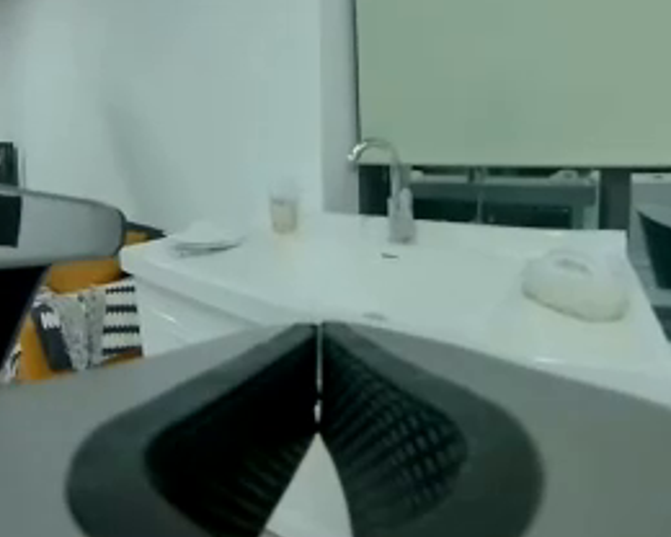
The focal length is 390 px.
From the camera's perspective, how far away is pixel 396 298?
2.295ft

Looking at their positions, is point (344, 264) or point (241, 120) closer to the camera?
point (344, 264)

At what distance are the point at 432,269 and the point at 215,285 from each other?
0.43 metres

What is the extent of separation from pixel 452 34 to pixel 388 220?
55.8cm

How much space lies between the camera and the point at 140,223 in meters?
1.68

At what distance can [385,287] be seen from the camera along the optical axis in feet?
2.46

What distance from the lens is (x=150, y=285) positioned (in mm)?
863

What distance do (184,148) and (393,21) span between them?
35.59 inches

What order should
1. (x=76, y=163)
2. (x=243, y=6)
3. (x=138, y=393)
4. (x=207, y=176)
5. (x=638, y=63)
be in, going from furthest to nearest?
(x=76, y=163) → (x=207, y=176) → (x=243, y=6) → (x=638, y=63) → (x=138, y=393)

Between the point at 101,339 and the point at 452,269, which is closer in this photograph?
the point at 452,269

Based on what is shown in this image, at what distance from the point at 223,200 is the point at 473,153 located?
0.85 meters

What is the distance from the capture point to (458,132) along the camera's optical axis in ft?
3.37

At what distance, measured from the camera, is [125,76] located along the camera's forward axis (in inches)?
59.05

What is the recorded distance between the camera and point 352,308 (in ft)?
2.13

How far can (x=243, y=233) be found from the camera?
1.03m

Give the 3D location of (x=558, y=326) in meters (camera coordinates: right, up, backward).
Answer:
(0.319, -0.099, -0.551)

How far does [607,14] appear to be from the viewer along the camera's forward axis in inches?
28.32

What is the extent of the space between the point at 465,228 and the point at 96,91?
187.0 cm

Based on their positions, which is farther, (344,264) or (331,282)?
(344,264)

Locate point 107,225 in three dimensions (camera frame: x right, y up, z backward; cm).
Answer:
(-9.5, 1.3, -15.2)

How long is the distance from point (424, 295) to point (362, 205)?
65.6 cm

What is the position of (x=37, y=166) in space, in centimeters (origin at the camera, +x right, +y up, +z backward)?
(-212.2, 57.4, -232.2)

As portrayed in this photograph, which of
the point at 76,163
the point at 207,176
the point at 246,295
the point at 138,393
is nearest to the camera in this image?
the point at 138,393
